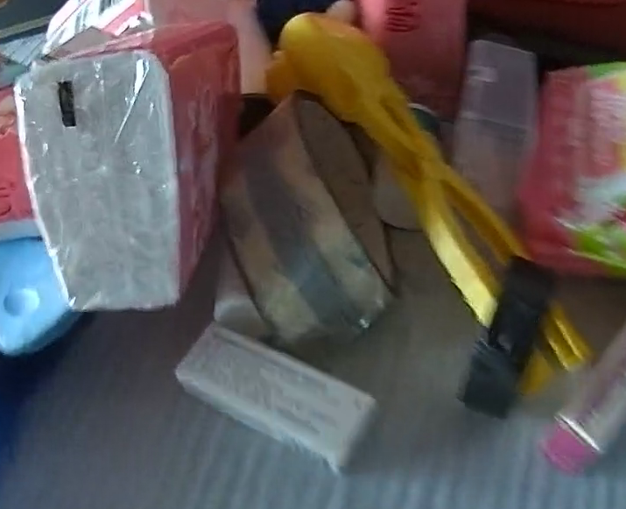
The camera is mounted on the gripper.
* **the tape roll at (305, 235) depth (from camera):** 183 mm
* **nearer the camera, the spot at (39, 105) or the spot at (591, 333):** the spot at (39, 105)
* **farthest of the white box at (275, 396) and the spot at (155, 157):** the white box at (275, 396)
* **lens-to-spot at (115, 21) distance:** 246 mm
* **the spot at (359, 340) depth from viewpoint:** 206 mm
